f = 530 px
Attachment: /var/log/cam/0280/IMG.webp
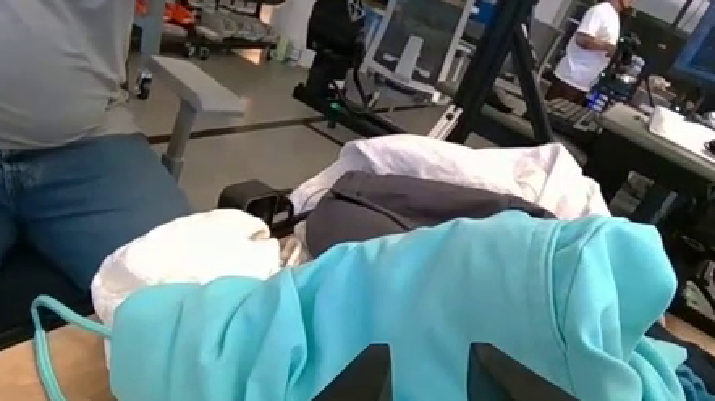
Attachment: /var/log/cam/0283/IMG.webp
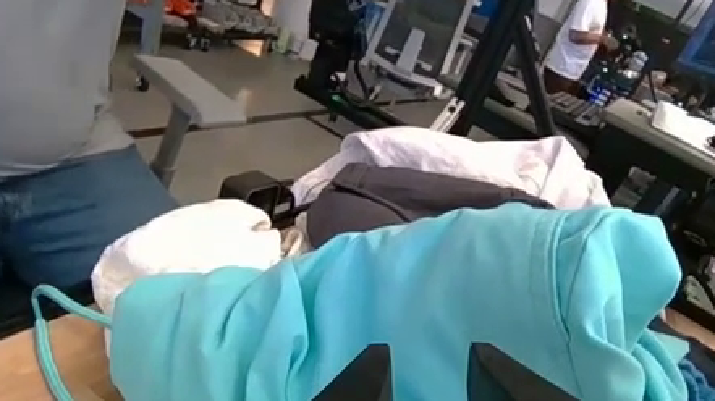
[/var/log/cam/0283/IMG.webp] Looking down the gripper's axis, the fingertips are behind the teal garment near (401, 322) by 0.09 metres.
